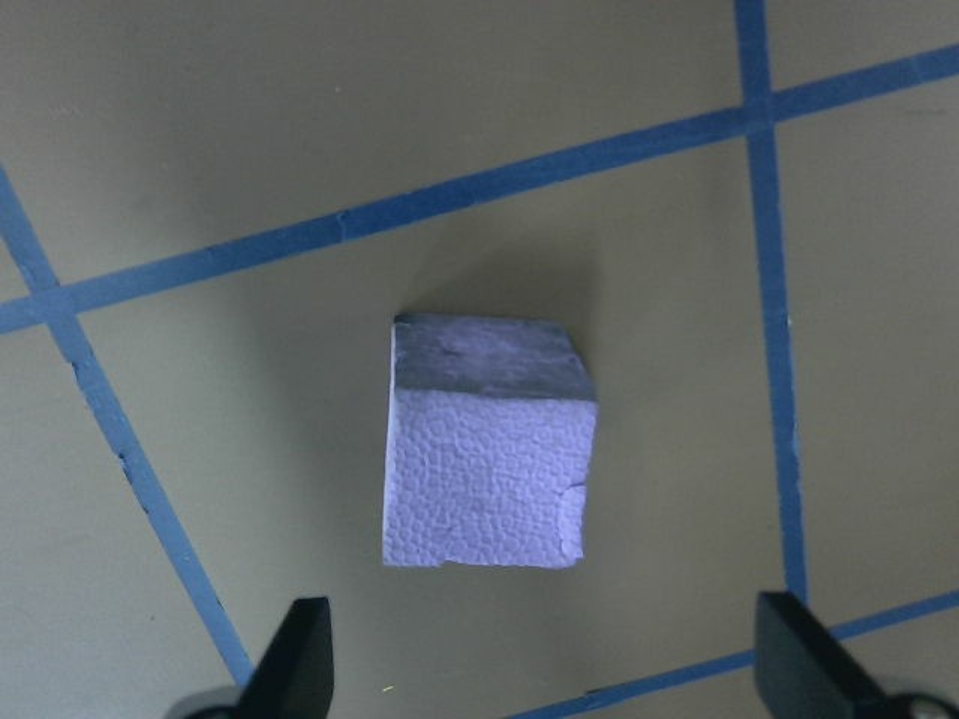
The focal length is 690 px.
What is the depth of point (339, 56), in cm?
20.7
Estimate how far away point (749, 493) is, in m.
0.28
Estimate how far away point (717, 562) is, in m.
0.29
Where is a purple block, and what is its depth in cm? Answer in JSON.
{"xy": [489, 459], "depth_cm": 19.3}
